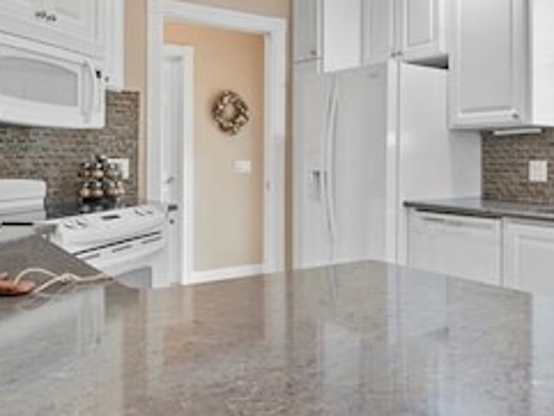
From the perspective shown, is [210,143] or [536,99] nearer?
[536,99]

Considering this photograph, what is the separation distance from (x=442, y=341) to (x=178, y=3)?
360 centimetres

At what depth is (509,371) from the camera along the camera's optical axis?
2.08ft

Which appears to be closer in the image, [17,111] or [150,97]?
[17,111]

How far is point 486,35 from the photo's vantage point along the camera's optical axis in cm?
306

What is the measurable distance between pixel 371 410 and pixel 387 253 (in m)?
2.75

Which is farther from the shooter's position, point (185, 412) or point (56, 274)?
point (56, 274)

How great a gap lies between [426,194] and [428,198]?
29mm

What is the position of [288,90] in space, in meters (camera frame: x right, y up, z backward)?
(0.11, 0.80, -4.26)

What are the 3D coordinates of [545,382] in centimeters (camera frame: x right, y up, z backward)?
(27, -18, -59)

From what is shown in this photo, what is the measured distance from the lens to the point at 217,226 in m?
5.80

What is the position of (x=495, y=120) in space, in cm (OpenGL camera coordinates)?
(113, 45, -304)

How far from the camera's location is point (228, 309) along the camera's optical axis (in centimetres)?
96

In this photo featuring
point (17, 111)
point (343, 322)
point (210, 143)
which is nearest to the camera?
point (343, 322)

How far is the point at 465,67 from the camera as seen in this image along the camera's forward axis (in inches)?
125

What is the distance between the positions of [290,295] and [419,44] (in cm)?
280

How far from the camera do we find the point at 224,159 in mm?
5813

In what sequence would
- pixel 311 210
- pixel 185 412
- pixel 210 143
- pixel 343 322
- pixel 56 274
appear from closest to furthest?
1. pixel 185 412
2. pixel 343 322
3. pixel 56 274
4. pixel 311 210
5. pixel 210 143

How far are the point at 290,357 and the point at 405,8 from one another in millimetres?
3253

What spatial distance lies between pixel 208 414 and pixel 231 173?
5.28 m

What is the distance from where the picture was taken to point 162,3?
391 cm

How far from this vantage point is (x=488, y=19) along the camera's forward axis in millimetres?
3042

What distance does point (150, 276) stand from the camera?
3359 millimetres
